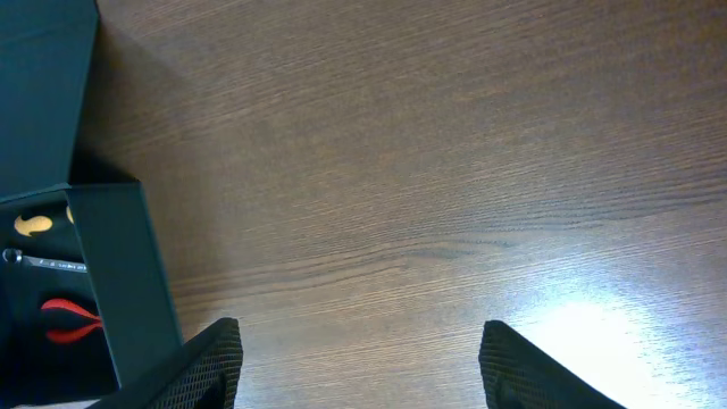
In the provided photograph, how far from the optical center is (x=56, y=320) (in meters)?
0.403

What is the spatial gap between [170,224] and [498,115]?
0.332m

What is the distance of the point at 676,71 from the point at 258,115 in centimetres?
35.8

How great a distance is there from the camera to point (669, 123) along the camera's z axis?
302 mm

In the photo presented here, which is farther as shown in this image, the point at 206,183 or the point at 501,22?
the point at 206,183

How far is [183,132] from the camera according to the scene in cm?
36.0

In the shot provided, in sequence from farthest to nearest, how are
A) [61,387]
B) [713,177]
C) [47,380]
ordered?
1. [47,380]
2. [61,387]
3. [713,177]

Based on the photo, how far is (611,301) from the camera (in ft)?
1.063

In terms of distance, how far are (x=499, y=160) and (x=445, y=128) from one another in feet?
0.179

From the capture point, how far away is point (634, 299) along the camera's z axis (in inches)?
12.64

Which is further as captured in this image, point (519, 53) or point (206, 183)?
point (206, 183)

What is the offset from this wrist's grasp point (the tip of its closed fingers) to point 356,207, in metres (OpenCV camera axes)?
(-0.004, -0.031, 0.251)

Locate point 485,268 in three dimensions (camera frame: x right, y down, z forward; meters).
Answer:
(0.114, 0.060, 0.336)

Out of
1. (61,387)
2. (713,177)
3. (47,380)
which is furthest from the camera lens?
(47,380)

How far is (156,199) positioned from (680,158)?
18.91 inches

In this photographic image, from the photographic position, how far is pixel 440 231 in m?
0.337

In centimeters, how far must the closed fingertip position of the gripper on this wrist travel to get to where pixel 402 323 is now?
27.3

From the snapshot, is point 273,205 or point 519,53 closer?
point 519,53

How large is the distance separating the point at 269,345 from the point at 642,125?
395mm

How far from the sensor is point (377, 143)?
1.103 feet

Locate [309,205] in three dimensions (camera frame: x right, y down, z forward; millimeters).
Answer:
(-48, 2, 351)

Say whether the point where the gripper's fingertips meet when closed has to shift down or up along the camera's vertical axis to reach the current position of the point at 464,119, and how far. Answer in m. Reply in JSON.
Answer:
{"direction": "up", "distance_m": 0.108}

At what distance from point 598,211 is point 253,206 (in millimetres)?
312

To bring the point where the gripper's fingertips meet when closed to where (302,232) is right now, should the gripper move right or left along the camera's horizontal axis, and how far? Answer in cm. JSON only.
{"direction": "left", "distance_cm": 5.5}

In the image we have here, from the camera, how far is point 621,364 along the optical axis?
329 mm

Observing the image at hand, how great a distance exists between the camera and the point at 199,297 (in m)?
0.378

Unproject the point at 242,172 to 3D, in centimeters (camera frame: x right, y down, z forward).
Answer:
(-11.4, -3.0, 35.7)
